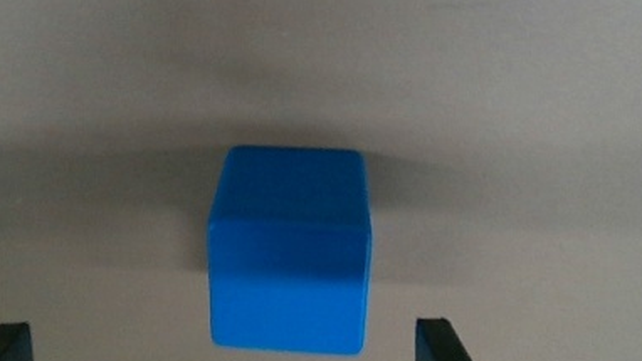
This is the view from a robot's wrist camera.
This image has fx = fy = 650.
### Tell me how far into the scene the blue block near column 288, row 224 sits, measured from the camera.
19.6 centimetres

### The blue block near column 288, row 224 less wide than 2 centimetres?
no

